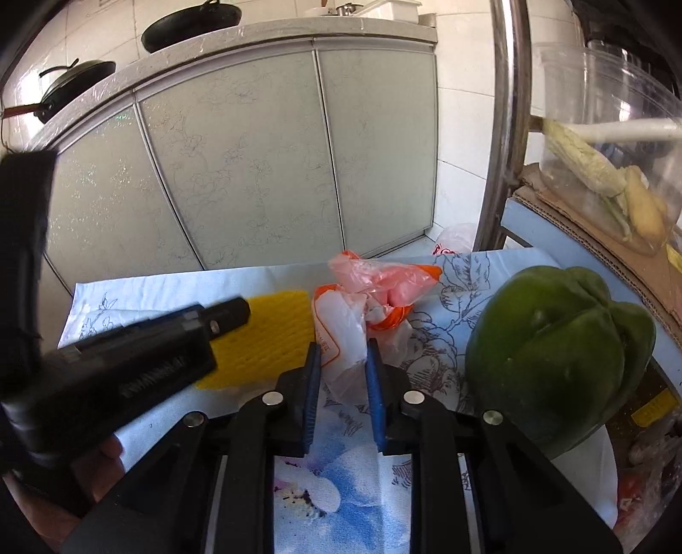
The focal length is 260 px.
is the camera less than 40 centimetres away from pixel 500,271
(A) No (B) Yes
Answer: B
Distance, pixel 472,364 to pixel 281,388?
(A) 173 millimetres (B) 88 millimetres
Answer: B
